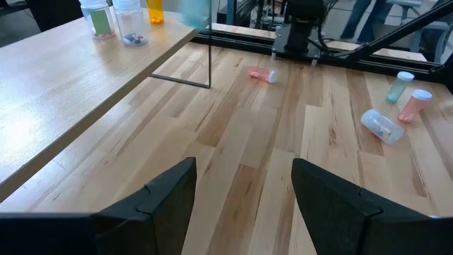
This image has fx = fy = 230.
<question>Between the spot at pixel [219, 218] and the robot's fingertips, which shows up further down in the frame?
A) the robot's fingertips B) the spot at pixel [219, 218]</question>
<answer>B) the spot at pixel [219, 218]</answer>
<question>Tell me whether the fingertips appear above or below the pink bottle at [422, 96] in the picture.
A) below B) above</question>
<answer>A) below</answer>
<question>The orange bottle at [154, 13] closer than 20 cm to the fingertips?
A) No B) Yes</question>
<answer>A) No</answer>
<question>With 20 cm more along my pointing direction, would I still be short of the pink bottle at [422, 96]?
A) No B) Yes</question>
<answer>B) Yes</answer>
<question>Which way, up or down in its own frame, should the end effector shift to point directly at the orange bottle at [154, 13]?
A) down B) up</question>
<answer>B) up</answer>
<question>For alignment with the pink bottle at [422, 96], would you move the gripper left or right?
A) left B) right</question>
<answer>B) right</answer>
